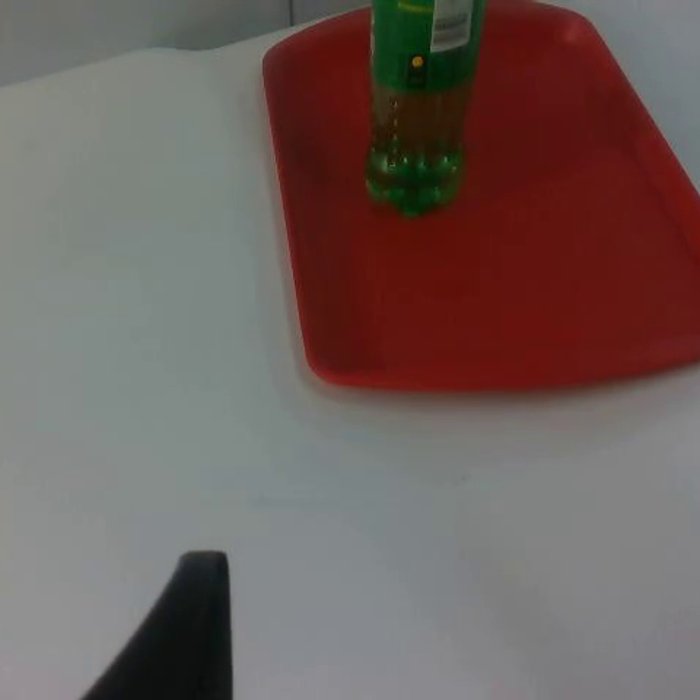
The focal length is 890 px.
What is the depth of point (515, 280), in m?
0.539
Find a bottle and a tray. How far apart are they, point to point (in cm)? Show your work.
Bottle: pixel (426, 40), depth ≈ 48.4 cm
Tray: pixel (562, 276), depth ≈ 54.0 cm
Gap in the image plane ≈ 15.2 cm
Depth gap = 54.0 - 48.4 = 5.6 cm
Total distance = sqrt(gap in the image plane^2 + depth gap^2) = sqrt(15.2^2 + 5.6^2) = 16.2 cm
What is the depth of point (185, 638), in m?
0.091
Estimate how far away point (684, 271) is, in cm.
53.5
